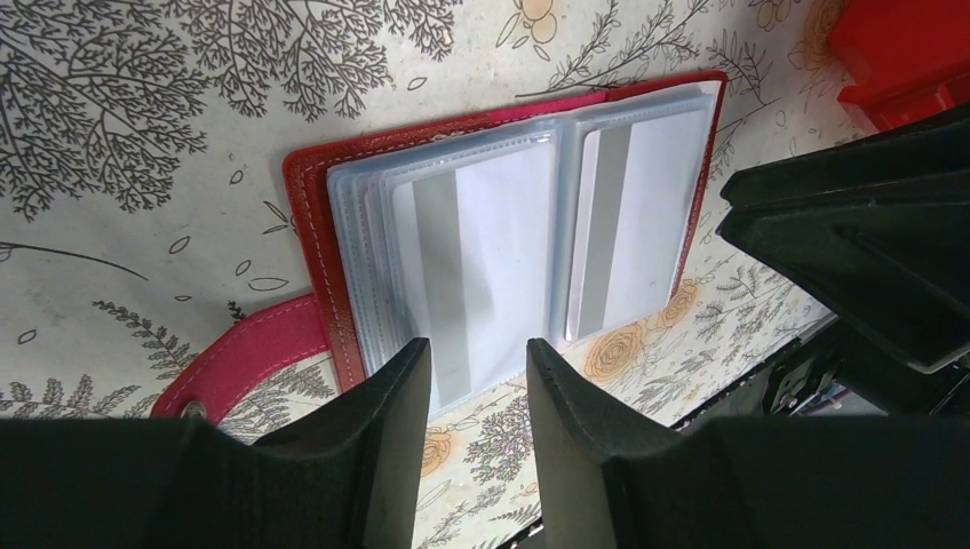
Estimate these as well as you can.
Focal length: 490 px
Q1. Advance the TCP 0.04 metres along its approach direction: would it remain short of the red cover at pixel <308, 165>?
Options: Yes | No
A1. No

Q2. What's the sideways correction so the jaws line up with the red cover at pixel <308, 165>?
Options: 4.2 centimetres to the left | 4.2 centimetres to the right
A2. 4.2 centimetres to the left

